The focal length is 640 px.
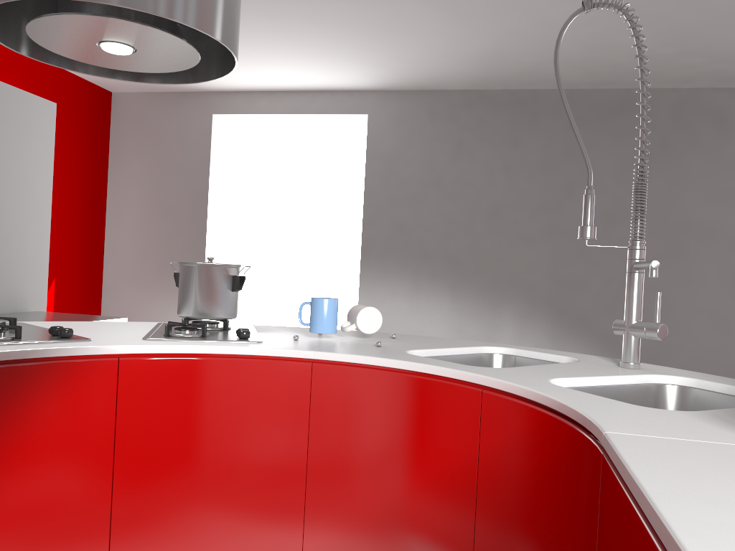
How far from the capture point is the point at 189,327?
1742 millimetres

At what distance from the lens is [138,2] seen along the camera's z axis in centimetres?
145

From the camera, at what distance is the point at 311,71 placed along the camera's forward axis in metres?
4.89

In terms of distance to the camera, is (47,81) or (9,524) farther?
(47,81)

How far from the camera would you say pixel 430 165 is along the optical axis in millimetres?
5217

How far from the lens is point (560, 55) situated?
4.27 metres

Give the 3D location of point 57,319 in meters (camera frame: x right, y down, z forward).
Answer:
(-1.94, 0.28, 3.99)

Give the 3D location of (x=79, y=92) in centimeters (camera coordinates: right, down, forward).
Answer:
(-243, -154, 537)

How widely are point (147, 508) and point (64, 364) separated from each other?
406mm

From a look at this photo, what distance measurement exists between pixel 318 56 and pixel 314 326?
3227 mm

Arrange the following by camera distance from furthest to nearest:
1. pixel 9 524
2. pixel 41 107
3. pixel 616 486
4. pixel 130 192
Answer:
pixel 130 192
pixel 41 107
pixel 9 524
pixel 616 486

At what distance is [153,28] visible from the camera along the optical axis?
157 centimetres

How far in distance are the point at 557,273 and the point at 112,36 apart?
4036 mm

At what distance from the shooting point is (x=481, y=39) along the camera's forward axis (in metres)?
4.06

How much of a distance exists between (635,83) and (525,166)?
3.27ft

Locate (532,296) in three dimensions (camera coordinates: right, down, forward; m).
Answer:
(1.31, 0.17, 5.04)

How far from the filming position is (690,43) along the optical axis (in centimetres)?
394

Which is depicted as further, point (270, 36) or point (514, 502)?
point (270, 36)

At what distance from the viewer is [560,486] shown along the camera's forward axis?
1.06 metres

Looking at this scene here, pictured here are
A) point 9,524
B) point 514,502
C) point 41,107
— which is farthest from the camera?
point 41,107

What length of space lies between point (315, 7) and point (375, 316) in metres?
2.51

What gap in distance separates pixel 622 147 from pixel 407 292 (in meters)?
2.02

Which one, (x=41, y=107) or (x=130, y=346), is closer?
(x=130, y=346)
